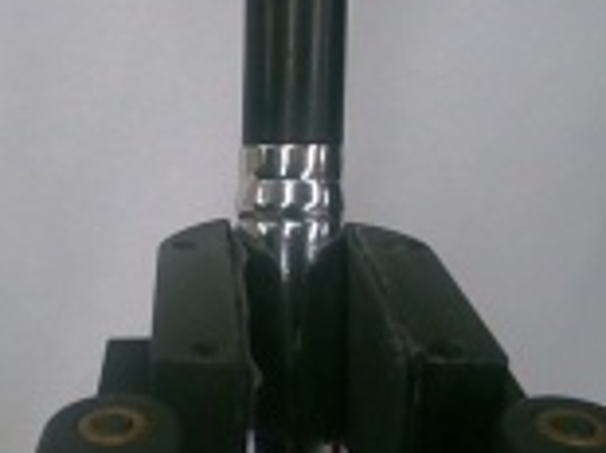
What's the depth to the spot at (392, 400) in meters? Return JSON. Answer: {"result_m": 0.073}
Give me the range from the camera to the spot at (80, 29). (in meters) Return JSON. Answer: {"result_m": 0.193}
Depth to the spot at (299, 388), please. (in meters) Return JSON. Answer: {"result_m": 0.085}
